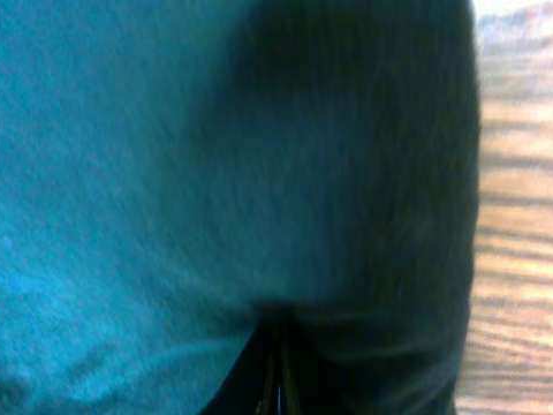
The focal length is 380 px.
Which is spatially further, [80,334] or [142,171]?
[80,334]

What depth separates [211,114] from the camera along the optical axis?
100mm

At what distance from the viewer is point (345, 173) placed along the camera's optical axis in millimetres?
97

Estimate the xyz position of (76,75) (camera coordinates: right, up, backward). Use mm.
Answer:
(-56, 37, -104)

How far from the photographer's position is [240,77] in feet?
0.31

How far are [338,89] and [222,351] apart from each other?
8.7cm

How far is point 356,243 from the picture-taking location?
0.10 metres

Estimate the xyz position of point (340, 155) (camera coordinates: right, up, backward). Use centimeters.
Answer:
(1.6, 1.4, -9.6)

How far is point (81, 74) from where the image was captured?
0.10 metres

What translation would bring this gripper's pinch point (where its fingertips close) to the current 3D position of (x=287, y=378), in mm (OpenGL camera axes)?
(2, 5, 30)

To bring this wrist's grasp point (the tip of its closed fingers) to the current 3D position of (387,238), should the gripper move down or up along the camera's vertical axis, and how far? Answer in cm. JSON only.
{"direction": "up", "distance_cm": 2.6}

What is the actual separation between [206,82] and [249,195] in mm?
32

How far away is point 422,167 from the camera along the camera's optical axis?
0.09 m

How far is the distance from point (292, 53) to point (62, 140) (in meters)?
0.07

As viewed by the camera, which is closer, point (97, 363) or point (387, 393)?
point (387, 393)

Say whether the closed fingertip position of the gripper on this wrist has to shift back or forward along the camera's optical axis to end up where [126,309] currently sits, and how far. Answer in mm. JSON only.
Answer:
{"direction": "forward", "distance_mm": 29}

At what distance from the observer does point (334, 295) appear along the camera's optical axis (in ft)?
0.35

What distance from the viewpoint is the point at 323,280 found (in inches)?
4.16

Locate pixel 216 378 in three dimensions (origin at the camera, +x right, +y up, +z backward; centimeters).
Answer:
(-2.0, -5.7, -12.4)

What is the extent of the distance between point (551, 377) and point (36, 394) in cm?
17.5

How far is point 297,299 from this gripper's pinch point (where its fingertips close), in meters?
0.02

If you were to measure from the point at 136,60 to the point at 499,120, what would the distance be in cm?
9.3

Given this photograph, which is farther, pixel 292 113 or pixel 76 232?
pixel 76 232

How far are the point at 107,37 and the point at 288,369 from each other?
0.307 feet

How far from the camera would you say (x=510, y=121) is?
0.286 ft
